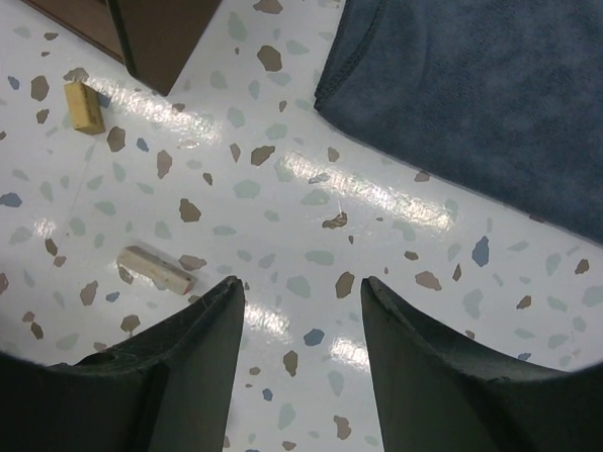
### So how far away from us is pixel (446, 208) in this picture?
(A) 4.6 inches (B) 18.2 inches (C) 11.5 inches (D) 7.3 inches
C

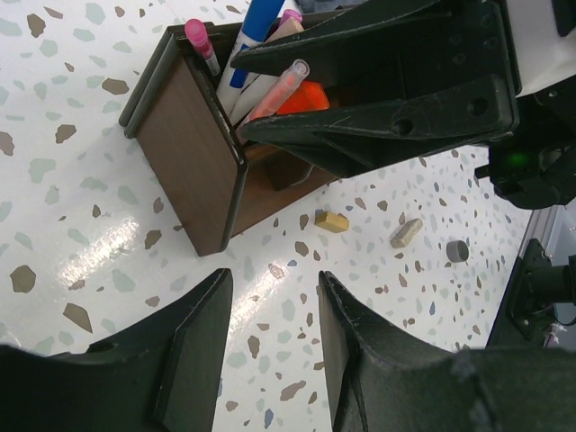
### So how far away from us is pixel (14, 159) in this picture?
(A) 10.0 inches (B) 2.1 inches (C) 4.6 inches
A

